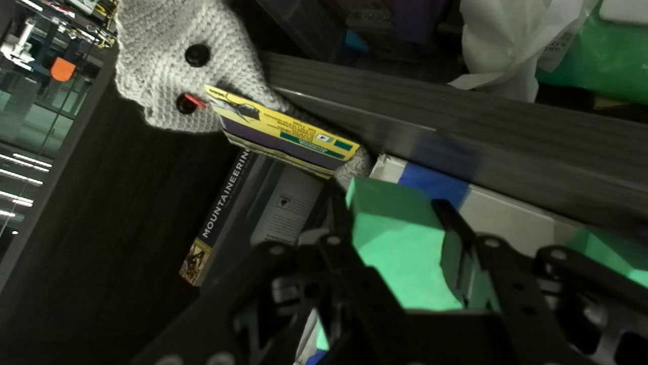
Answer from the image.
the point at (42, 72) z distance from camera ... 403.5 centimeters.
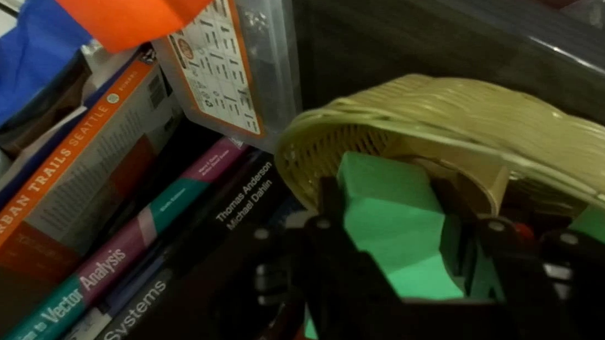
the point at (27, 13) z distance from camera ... 25.2 centimeters.
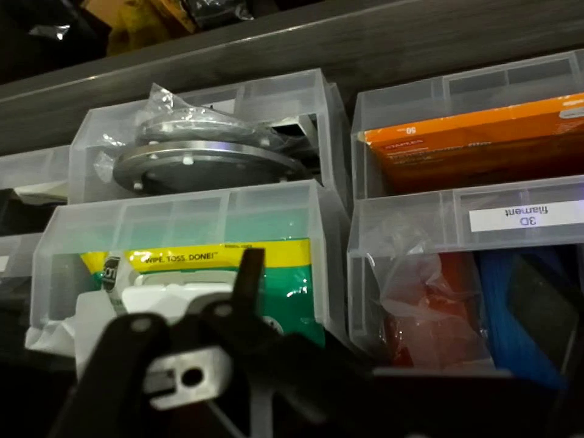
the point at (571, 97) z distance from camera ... 32.7 centimeters.
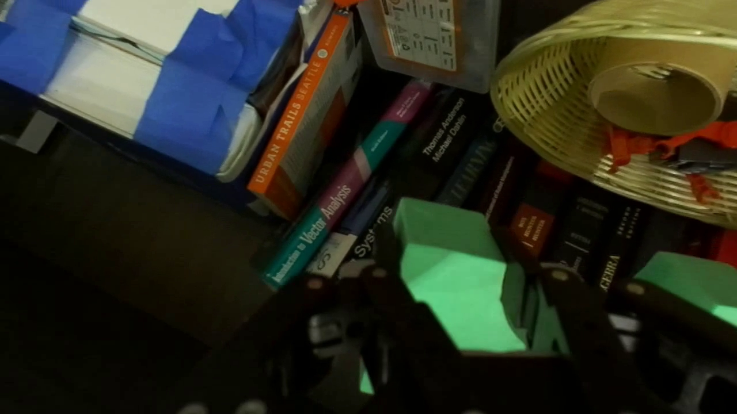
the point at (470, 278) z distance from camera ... 15.7 centimeters.
